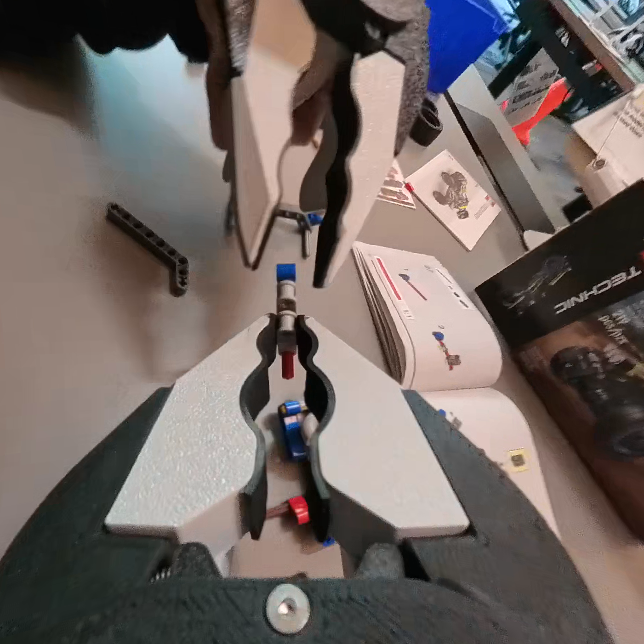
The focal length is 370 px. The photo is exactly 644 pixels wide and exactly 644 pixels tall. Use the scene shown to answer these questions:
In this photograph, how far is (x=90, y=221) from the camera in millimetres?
206

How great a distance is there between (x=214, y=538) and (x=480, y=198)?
51.2 centimetres

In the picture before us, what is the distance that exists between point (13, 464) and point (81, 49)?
0.289 m

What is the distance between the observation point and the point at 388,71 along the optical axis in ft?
0.559

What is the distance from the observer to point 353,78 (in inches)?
6.33

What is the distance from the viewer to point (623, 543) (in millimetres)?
315

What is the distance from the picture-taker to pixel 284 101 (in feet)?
0.474

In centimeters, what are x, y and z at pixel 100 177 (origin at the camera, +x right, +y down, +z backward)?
(-13.8, -8.7, -22.4)

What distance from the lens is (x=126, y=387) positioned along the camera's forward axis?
0.567ft

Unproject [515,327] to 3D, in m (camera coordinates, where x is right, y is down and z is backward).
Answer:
(0.173, 0.009, -0.358)

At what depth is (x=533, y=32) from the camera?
74.27 inches

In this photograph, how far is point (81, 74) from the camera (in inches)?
10.08

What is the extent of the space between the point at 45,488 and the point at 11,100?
0.228 m

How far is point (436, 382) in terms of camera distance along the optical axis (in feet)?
0.918

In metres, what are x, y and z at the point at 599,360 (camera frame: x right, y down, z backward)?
(0.216, 0.034, -0.315)
